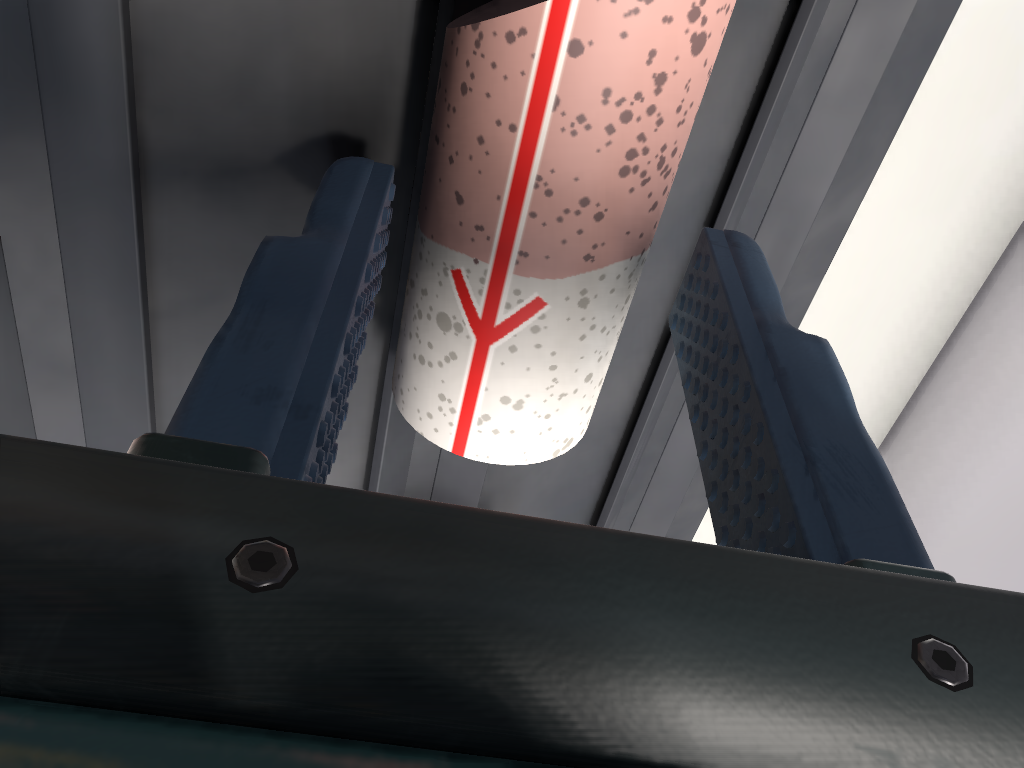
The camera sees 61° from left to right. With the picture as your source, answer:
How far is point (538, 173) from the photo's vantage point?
12.9cm

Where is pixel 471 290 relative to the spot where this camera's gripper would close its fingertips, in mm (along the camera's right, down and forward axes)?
(-11, 8, -6)

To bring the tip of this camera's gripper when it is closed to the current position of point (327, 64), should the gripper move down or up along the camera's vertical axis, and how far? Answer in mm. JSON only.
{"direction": "up", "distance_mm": 29}

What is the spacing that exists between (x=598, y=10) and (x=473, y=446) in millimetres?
80

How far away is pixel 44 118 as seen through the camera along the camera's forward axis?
0.422ft

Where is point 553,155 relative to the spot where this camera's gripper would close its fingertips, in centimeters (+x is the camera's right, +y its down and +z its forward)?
(0.1, -0.9, -2.4)

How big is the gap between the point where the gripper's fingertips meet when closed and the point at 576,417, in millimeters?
35

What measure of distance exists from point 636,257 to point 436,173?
0.04 m

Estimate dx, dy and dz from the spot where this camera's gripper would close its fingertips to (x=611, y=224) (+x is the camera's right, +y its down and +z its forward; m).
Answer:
(0.011, -0.001, -0.015)

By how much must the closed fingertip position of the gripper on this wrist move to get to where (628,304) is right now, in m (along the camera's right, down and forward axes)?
(0.016, 0.010, 0.006)

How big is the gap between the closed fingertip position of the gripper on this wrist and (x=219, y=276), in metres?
0.06

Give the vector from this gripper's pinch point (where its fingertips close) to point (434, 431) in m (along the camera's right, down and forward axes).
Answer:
(-0.019, 0.033, 0.014)

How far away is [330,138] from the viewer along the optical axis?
15.2cm

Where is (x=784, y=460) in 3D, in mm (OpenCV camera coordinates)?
(32, 9, 102)

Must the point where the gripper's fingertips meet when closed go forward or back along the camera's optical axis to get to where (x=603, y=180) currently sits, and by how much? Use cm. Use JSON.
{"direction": "back", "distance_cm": 2.1}

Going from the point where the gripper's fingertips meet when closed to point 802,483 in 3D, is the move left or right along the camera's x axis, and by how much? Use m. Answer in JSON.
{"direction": "right", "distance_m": 0.028}

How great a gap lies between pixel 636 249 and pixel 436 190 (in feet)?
0.11

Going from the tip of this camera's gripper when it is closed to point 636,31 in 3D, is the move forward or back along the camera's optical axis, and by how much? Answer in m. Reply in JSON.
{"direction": "back", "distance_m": 0.034}

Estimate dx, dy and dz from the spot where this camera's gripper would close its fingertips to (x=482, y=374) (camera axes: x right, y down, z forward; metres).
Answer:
(-0.010, 0.022, 0.002)

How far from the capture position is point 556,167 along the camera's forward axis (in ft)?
0.42
